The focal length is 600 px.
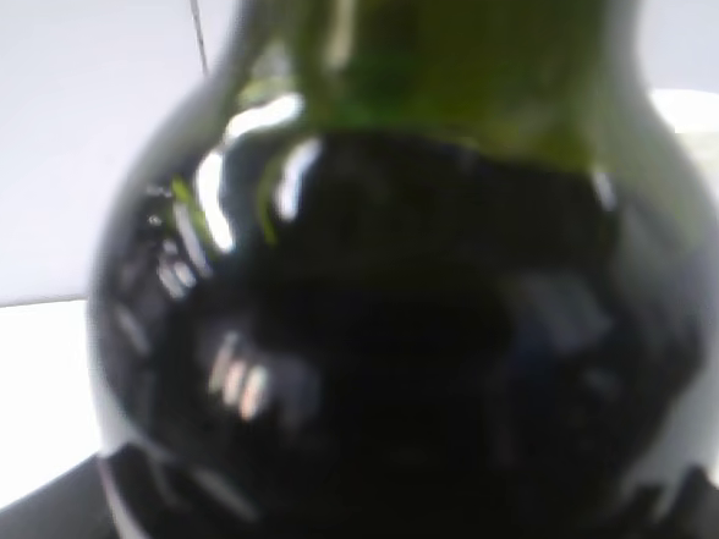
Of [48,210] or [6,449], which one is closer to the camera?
[6,449]

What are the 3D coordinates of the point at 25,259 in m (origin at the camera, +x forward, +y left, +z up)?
(0.437, 0.240, 0.007)

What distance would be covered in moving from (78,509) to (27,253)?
42.0cm

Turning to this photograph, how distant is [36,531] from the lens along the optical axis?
67 mm

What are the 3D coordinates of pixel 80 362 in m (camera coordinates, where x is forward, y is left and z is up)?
(0.362, 0.166, -0.055)

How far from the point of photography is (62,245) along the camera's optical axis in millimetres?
436

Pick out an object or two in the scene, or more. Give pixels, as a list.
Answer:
- red wine [435,381]

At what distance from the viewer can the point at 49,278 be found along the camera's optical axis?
0.442 metres

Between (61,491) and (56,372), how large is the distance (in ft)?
1.009

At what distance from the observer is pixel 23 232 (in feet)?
1.407

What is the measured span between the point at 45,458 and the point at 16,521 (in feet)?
0.869

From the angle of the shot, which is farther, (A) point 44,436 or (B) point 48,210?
(B) point 48,210

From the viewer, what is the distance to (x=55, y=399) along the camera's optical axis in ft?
1.092

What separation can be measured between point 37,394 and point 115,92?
0.625 ft

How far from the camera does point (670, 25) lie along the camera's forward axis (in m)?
0.413

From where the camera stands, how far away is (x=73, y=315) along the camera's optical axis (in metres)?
0.403

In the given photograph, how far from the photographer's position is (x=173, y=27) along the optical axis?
37.1 cm
